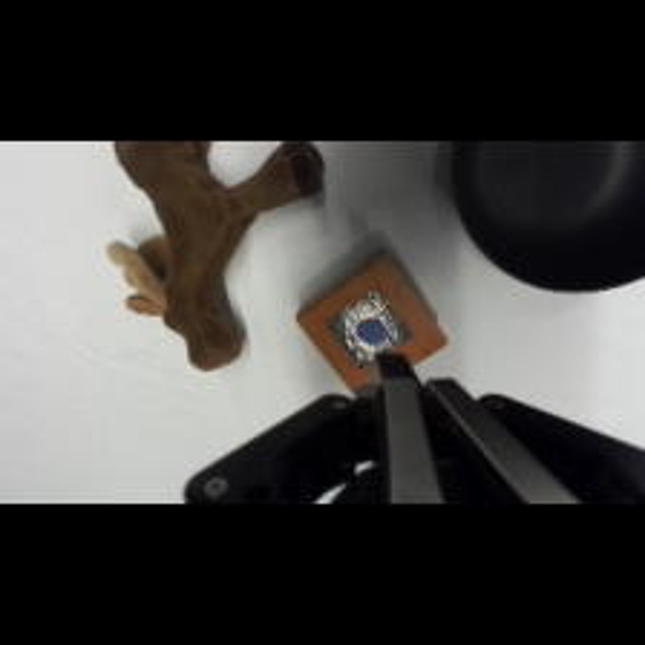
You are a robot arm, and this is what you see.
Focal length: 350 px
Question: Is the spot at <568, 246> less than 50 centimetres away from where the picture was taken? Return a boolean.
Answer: True

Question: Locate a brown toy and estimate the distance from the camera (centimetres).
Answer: <200, 246>, 25.4 centimetres

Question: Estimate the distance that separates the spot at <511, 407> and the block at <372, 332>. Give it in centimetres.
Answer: My estimate is 17.7 centimetres.

